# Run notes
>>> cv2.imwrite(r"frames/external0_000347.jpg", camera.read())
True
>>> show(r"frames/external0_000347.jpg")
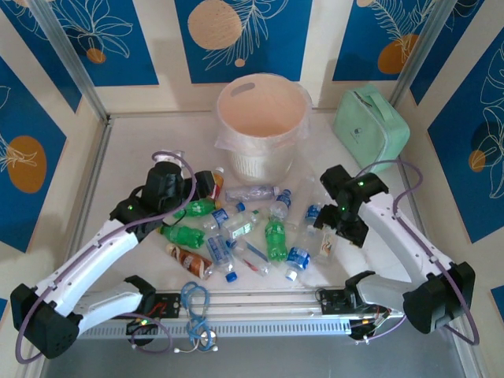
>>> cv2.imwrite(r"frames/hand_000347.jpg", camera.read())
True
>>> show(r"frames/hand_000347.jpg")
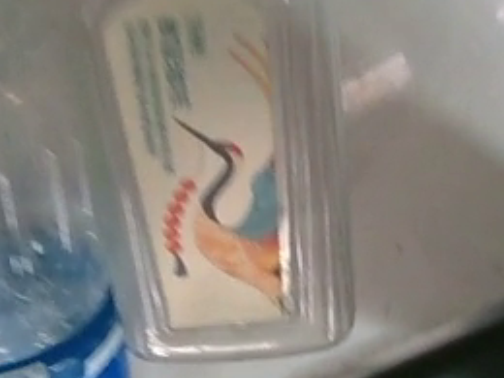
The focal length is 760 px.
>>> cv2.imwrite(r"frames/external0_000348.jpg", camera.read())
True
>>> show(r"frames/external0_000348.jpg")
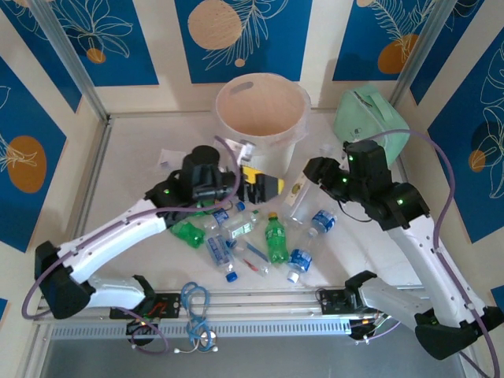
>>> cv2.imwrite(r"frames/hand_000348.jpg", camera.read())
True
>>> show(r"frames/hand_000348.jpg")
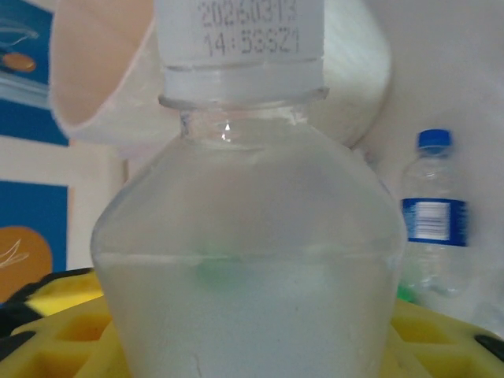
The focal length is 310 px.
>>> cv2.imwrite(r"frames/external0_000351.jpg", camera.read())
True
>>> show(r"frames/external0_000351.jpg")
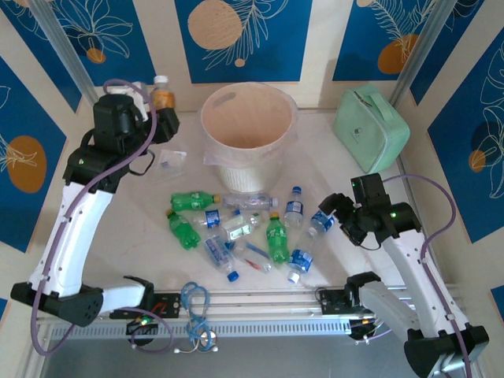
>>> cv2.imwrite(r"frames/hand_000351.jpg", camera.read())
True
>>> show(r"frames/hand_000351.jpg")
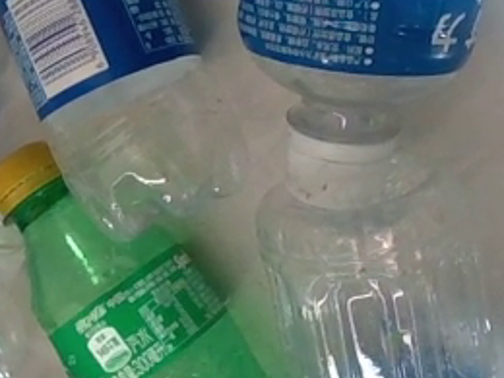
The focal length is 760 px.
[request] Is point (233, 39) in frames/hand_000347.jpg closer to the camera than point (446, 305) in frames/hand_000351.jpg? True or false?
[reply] true
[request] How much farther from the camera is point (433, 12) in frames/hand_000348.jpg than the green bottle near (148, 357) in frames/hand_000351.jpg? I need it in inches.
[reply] 3.5 inches
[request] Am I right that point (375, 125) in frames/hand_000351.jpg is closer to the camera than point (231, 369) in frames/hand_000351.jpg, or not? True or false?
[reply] true
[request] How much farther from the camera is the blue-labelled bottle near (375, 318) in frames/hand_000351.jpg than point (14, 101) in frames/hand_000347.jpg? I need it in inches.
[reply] 1.6 inches
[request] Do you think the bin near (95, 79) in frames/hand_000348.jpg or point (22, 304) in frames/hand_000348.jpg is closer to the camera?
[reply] point (22, 304) in frames/hand_000348.jpg
